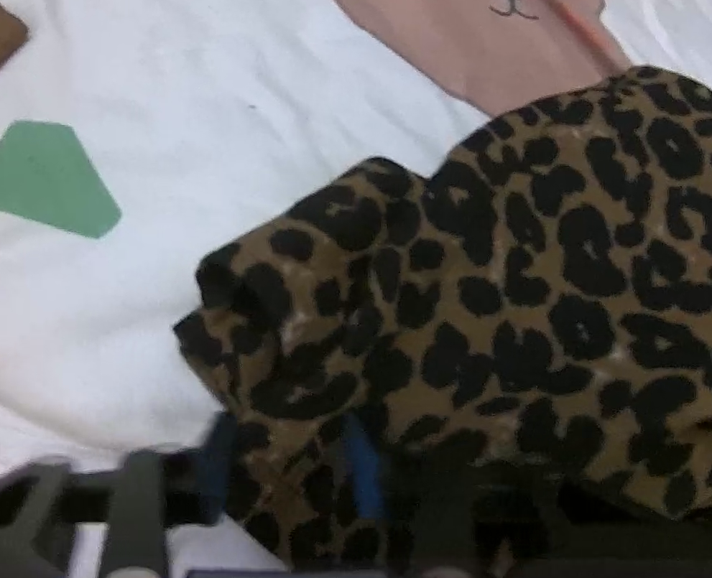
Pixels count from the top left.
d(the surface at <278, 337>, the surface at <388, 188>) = 2.3 inches
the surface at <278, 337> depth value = 5.5 inches
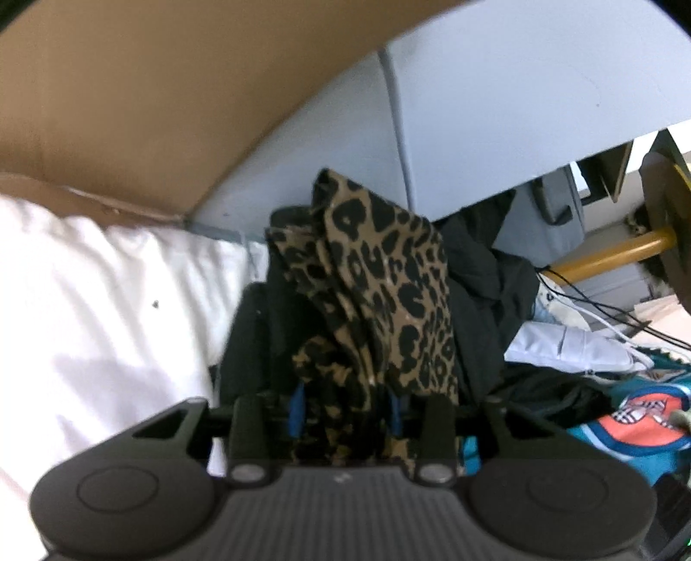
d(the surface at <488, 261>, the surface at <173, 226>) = 13.5 inches
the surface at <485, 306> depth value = 15.1 inches
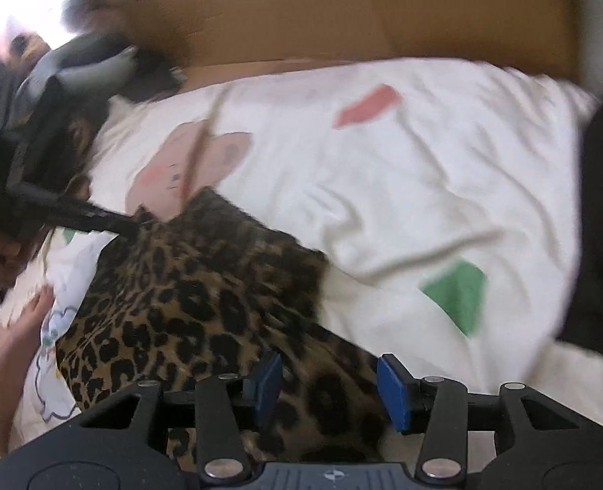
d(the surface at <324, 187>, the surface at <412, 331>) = 6.0 inches
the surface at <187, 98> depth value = 22.1 inches
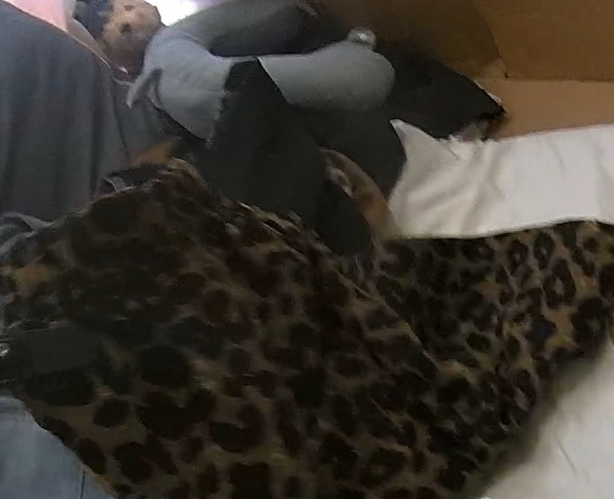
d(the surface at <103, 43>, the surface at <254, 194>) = 15.1 inches
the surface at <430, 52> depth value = 28.5 inches
